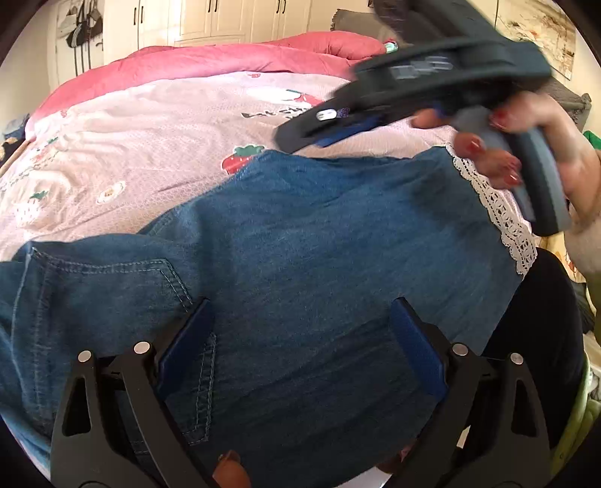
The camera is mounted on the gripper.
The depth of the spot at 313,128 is 116 mm.
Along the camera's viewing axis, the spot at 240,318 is 104 mm out.
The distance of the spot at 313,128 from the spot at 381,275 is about 94 mm.
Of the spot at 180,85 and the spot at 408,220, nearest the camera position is the spot at 408,220.
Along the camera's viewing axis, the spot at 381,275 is 134 mm out.
